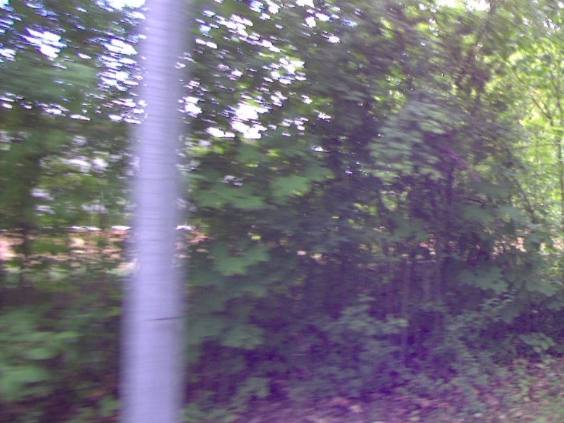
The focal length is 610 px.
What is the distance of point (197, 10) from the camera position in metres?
1.66

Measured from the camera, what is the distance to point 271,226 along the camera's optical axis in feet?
11.4

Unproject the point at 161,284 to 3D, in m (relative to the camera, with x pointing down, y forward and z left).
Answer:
(0.38, 3.53, 0.64)

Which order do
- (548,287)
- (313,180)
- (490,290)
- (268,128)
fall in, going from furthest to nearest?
(548,287) → (490,290) → (313,180) → (268,128)

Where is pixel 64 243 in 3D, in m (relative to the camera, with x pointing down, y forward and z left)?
(0.19, 4.02, 1.30)

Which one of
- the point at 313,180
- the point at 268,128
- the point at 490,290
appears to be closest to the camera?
the point at 268,128

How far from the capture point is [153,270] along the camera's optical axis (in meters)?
3.58

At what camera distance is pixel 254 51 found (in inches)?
157

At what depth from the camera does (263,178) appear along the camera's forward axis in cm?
377

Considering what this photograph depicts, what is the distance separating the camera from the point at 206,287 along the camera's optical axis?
138 inches

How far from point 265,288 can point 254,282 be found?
0.47m

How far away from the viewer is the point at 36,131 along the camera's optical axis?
2.87m

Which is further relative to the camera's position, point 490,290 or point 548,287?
point 548,287

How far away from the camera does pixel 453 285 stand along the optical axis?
4852 millimetres

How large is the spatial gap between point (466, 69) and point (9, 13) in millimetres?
2907

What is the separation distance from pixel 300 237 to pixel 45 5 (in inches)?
67.2

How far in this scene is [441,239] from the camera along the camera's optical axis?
4.43m

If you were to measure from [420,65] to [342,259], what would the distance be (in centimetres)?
135

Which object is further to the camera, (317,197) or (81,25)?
(317,197)

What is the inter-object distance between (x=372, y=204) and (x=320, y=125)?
1.00 meters

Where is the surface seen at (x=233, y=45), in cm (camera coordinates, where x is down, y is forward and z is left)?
(-94, 370, 27)

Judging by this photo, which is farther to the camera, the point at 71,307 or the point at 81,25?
the point at 71,307

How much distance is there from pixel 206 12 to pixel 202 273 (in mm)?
1985
